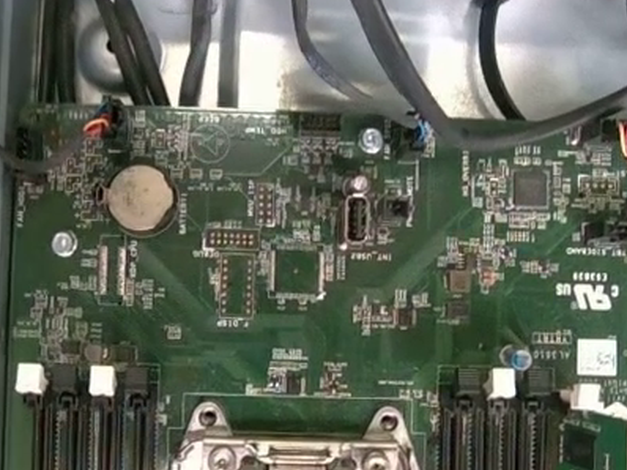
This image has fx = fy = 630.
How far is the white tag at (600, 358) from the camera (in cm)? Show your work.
Real size ≈ 1.3 cm
Opposite edges: (577, 358), (616, 358)
Apparent size = 616 - 577 = 39 px
Distance = focal length * real size / apparent size = 630 * 1.3 / 39 = 21.0 cm
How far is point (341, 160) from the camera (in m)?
0.198
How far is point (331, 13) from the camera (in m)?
0.213
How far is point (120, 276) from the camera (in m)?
0.194
